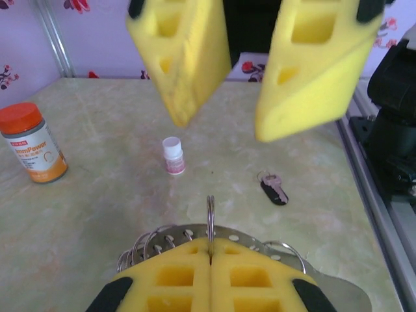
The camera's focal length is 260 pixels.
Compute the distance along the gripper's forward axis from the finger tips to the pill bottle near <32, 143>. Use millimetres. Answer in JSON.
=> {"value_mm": 228}
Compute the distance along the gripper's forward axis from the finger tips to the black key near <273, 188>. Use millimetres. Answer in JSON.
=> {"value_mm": 209}
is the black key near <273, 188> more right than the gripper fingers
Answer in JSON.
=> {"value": true}
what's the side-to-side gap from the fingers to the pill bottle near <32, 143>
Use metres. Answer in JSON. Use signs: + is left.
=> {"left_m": 0.24}
